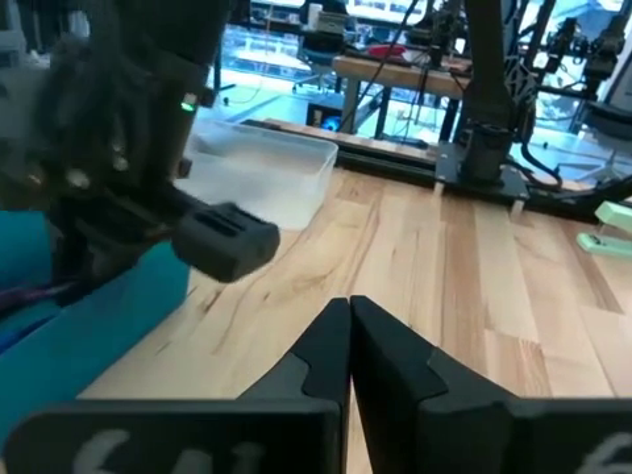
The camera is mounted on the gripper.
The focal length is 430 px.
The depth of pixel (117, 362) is 266 mm.
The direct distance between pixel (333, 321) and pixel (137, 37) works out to 157 mm.
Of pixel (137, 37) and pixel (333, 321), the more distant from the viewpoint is pixel (137, 37).
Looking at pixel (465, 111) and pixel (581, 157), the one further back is pixel (581, 157).
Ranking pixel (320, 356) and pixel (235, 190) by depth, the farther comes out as pixel (235, 190).
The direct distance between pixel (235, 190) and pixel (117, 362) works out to 219 mm.
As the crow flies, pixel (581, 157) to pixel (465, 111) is 3570 mm.
